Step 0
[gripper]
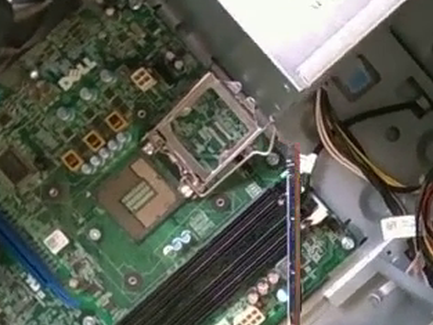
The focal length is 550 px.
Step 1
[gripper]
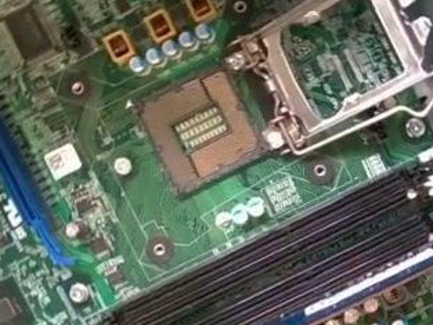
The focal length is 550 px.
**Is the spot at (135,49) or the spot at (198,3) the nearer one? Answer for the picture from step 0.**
the spot at (198,3)

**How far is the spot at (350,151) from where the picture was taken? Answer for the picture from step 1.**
approx. 22.4 centimetres

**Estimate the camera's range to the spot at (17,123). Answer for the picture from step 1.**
approx. 23.5 centimetres

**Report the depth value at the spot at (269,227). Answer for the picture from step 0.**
approx. 34.0 centimetres

